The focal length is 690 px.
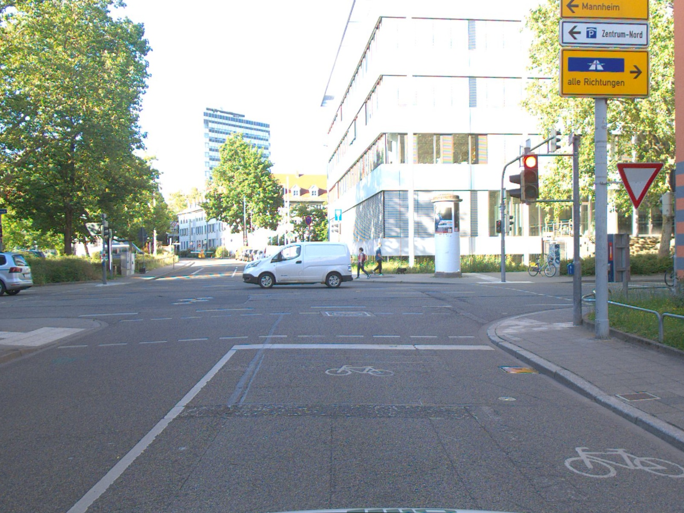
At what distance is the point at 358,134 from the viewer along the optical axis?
60.3 meters

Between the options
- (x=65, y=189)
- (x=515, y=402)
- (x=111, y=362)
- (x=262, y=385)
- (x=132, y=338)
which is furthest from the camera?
(x=65, y=189)

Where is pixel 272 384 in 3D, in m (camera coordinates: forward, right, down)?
(8.02, -0.80, 1.42)

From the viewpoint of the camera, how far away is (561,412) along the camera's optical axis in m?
6.81

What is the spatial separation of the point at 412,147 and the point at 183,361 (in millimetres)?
34634

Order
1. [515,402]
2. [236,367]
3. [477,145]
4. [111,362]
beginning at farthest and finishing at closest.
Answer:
[477,145] → [111,362] → [236,367] → [515,402]

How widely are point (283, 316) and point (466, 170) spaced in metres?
33.8

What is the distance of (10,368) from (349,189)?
59.8m

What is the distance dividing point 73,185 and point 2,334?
2964 centimetres

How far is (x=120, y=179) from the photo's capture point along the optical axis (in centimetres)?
4374

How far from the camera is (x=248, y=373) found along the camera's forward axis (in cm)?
890

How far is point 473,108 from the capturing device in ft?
156

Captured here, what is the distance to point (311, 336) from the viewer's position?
1241 cm

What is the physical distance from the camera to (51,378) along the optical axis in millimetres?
9322

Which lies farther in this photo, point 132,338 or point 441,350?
point 132,338

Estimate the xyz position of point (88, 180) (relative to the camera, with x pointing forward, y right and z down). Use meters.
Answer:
(38.68, -14.00, -4.00)

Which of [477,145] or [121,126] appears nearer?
[121,126]

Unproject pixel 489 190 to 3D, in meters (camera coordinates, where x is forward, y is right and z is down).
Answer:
(47.88, 10.30, -4.38)

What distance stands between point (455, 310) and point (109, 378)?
406 inches

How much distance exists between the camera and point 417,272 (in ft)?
131

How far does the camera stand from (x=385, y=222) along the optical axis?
154 ft

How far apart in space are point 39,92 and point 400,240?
24.5 m

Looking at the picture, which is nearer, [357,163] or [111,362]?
[111,362]
